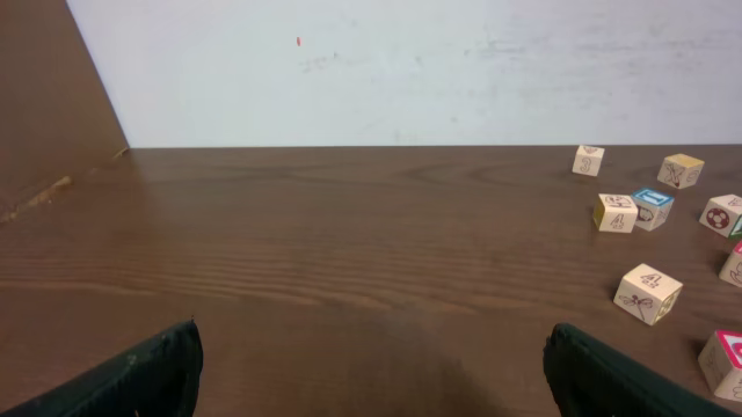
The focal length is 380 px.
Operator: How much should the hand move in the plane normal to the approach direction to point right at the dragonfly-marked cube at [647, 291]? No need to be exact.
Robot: right: 206 millimetres / down: 107 millimetres
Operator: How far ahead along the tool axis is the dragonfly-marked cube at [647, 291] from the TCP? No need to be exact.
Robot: 154 millimetres
